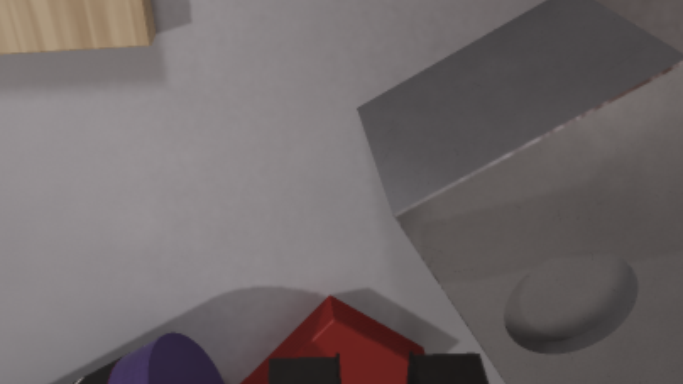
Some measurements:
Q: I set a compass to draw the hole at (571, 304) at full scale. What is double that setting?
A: approximately 3.4 cm
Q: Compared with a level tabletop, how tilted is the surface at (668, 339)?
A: approximately 0°
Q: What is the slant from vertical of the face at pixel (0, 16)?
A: approximately 90°
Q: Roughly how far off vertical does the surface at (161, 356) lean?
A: approximately 1°
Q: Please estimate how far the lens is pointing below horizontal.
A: approximately 56°
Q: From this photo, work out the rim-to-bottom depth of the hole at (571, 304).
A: approximately 0.4 cm
